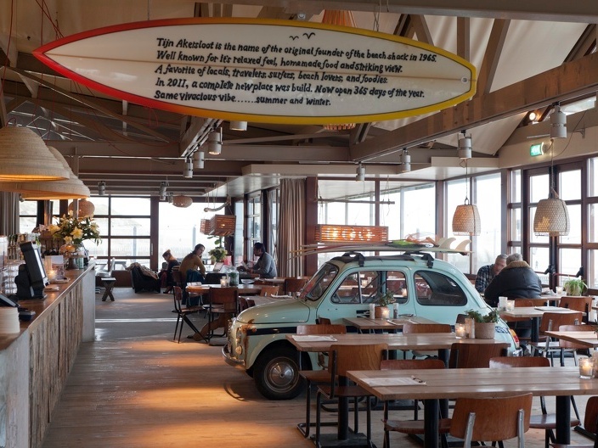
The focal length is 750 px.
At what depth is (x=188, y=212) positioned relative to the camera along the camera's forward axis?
2908 cm

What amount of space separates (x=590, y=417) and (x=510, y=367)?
97 centimetres

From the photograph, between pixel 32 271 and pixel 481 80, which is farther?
pixel 481 80

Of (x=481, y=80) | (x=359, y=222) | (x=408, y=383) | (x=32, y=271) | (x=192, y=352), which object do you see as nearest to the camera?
(x=408, y=383)

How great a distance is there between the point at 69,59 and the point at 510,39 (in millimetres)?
7525

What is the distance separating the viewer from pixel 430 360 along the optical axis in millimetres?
5297

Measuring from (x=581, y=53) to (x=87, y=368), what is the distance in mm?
7754

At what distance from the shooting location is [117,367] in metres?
9.54

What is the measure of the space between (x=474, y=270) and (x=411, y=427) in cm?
1002

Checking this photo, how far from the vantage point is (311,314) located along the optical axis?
7836 millimetres

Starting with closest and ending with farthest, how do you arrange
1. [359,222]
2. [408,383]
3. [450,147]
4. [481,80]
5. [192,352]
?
[408,383], [481,80], [192,352], [450,147], [359,222]

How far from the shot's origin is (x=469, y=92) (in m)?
3.69

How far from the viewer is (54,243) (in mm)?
11992

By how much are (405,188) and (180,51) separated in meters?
13.6

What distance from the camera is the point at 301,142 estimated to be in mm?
14938

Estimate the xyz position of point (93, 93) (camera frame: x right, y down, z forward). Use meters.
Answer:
(-3.72, -2.36, 13.54)

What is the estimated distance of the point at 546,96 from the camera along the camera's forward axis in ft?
21.2

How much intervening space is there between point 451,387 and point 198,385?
454 centimetres

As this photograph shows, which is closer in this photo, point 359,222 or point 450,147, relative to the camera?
point 450,147

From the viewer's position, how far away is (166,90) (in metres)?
3.28

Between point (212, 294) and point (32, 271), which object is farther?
point (212, 294)

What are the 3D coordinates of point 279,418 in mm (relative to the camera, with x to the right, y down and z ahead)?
(-189, 1845, 7090)

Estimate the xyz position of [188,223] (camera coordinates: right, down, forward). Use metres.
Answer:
(-4.27, -0.02, 29.08)
